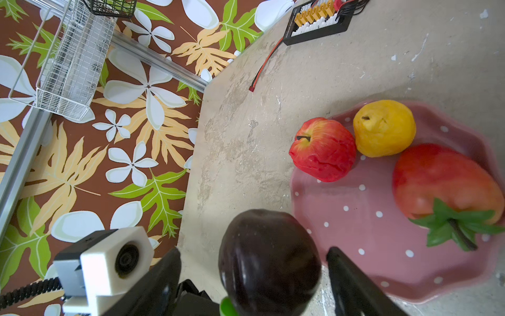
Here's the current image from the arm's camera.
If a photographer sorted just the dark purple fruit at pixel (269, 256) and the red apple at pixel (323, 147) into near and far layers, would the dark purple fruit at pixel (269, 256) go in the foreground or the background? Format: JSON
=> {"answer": "the foreground"}
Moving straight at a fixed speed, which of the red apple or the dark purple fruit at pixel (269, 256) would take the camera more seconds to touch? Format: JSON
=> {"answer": "the red apple"}
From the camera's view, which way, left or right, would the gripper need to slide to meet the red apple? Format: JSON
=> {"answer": "right"}
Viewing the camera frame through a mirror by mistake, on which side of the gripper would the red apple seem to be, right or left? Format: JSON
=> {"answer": "left"}
